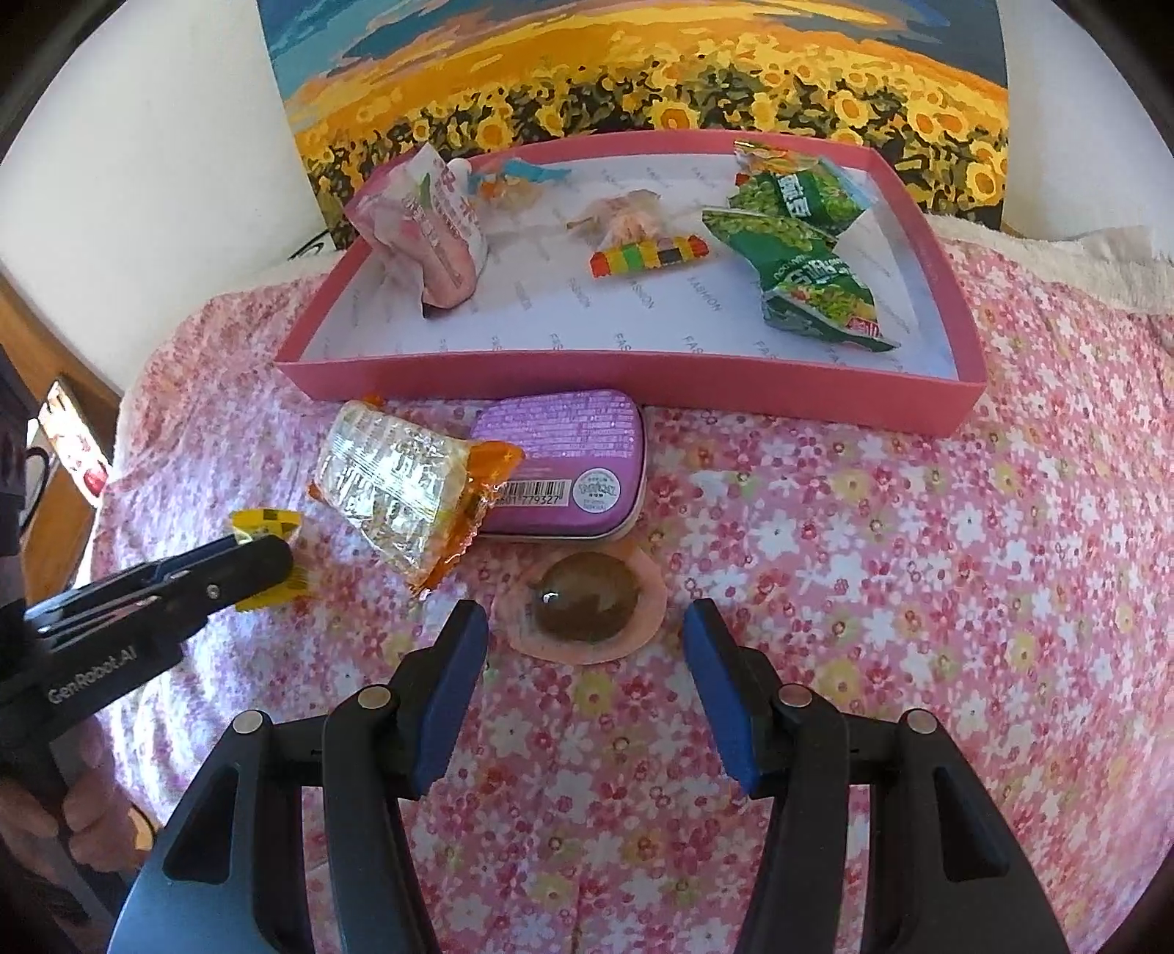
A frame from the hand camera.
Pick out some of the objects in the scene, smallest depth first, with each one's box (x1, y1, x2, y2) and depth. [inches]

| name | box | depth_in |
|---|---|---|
| orange clear snack package | [310, 401, 524, 595] | 4.6 |
| brown candy | [533, 551, 640, 643] | 4.6 |
| purple tin box | [471, 390, 646, 542] | 4.8 |
| green snack packet | [702, 209, 897, 352] | 4.9 |
| green snack packet | [729, 159, 872, 236] | 5.1 |
| pink snack packet | [346, 144, 487, 309] | 5.7 |
| pink cardboard box lid | [275, 130, 987, 436] | 6.1 |
| colorful wrapped candy | [589, 235, 710, 278] | 6.6 |
| orange clear snack package | [734, 140, 820, 186] | 6.8 |

